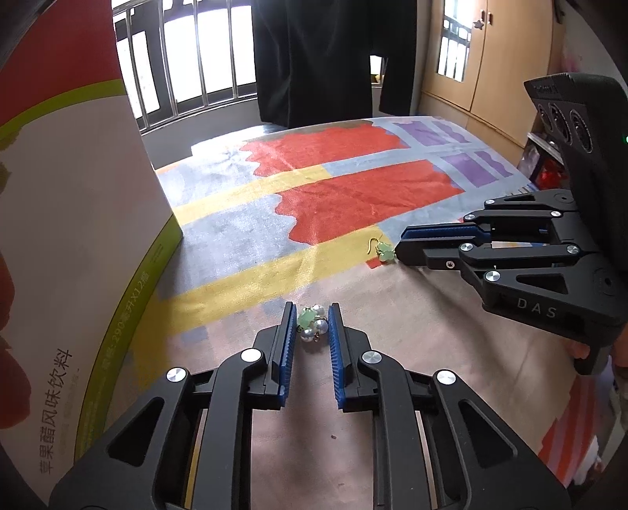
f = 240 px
- the spot at pixel (406, 199) camera distance: 7.5 inches
- the spot at pixel (332, 66) camera range: 17.8 inches
- camera-to-spot at pixel (327, 355) distance: 4.6 inches
- closer one (the spot at pixel (104, 220), the spot at pixel (198, 353)): the spot at pixel (104, 220)
- the spot at pixel (126, 128) z-depth: 3.3 inches
